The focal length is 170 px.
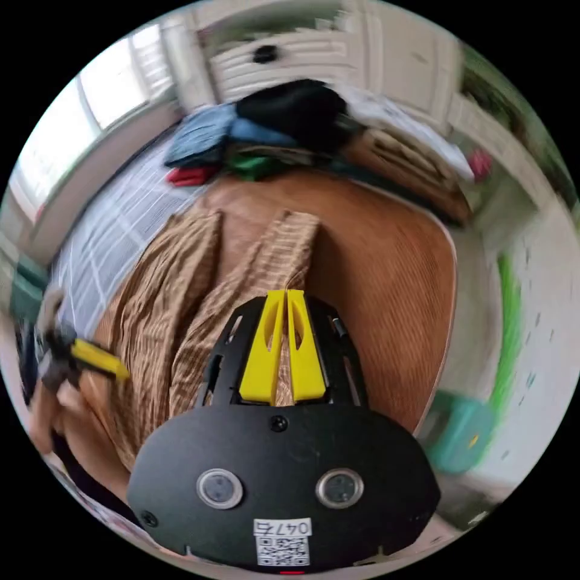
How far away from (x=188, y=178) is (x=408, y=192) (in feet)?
2.356

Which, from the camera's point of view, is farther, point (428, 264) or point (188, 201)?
point (188, 201)

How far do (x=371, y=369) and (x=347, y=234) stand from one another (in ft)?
0.900

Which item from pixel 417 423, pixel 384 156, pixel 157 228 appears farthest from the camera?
pixel 157 228

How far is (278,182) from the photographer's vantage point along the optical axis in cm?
42.7

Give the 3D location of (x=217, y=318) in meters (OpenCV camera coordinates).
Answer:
(-0.138, 0.039, 0.292)

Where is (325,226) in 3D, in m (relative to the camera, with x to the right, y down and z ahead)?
(0.074, -0.157, 0.359)

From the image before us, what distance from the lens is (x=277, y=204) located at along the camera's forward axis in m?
0.394

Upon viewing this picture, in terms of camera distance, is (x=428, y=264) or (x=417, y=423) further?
(x=428, y=264)

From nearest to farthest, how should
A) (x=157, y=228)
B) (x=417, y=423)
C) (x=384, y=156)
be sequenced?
(x=417, y=423), (x=384, y=156), (x=157, y=228)

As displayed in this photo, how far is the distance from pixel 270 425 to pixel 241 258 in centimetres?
33.7

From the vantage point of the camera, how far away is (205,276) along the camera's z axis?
12.91 inches

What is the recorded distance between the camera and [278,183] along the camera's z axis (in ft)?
1.398

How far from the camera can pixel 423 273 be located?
0.306m

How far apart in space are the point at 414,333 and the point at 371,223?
26.0 cm

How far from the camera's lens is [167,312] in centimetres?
30.0

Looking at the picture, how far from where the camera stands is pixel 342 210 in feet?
1.229

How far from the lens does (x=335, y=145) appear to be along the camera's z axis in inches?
13.82

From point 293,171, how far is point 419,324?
1.727ft

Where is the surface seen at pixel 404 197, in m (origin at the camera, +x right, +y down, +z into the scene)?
(0.311, -0.275, 0.366)

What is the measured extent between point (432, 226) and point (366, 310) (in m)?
0.340

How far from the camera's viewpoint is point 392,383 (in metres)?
0.235

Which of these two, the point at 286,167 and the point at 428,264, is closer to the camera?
the point at 428,264
